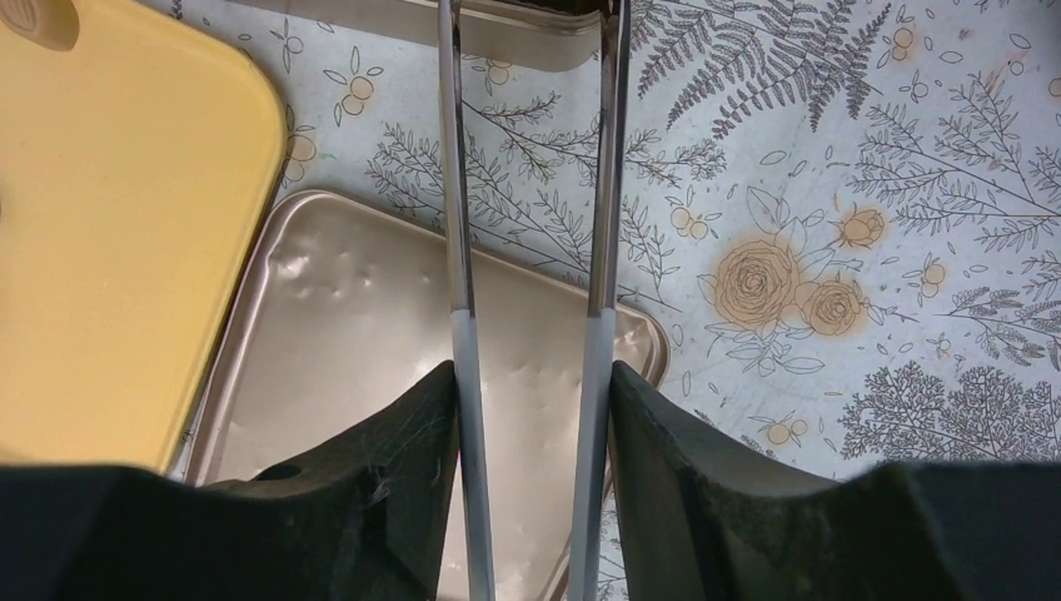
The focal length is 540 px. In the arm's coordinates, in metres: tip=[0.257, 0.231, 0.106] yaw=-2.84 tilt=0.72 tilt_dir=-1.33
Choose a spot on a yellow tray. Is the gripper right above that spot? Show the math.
Yellow tray: at (142, 115)
Spot straight below the gripper: (524, 312)
Offset right in the image ≈ -0.159 m
Offset up in the image ≈ 0.086 m
Image right, in the arm's axes = (cos(yaw), sin(yaw)) = (cos(-2.84), sin(-2.84)) = (-0.955, -0.297)
Image up, in the arm's axes = (-sin(yaw), cos(yaw)) = (0.297, -0.955)
Move = offset right * image right + offset up * image up = -0.159 * (-0.955, -0.297) + 0.086 * (0.297, -0.955) = (0.177, -0.035) m
New position = tip + move = (0.257, 0.231) + (0.177, -0.035) = (0.434, 0.196) m
Length of the move = sqrt(0.177^2 + (-0.035)^2) = 0.180 m
Lined up (within 0.02 m)? 0.180 >= 0.02, so no
